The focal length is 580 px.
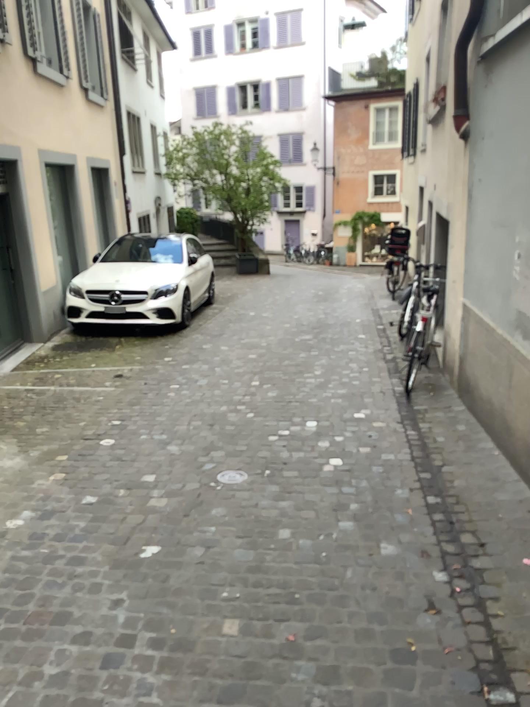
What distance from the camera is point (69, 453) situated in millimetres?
4035

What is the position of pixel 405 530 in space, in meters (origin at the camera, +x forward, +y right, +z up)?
(2.91, 0.72, -0.93)

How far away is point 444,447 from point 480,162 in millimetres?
2064

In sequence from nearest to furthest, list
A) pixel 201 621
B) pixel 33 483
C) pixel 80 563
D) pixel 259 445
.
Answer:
pixel 201 621, pixel 80 563, pixel 33 483, pixel 259 445

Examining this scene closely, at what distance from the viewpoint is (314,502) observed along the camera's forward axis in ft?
10.6

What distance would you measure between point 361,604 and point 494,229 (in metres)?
2.75

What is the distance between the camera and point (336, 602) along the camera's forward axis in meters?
2.38

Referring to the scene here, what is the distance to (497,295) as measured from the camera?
3.96 metres

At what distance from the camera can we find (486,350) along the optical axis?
4164mm

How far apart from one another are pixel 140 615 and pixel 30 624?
0.43m

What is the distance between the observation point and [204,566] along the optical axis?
265 cm

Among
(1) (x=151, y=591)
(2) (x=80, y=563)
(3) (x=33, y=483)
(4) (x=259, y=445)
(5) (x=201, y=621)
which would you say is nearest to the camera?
(5) (x=201, y=621)

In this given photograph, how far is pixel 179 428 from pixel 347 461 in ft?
4.62

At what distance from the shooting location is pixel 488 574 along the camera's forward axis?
8.27ft

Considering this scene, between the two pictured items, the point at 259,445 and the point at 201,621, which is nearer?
the point at 201,621

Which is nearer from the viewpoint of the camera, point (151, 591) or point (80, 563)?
point (151, 591)

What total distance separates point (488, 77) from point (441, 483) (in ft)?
8.91

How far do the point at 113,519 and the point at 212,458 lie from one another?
3.04ft

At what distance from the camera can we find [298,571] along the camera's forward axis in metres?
2.59

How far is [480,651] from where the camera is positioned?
209 cm

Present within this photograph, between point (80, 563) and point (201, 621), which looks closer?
point (201, 621)

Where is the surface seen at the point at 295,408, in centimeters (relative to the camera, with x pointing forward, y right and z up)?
(485, 27, -53)

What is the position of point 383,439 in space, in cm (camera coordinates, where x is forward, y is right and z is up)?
(411, 86, -67)
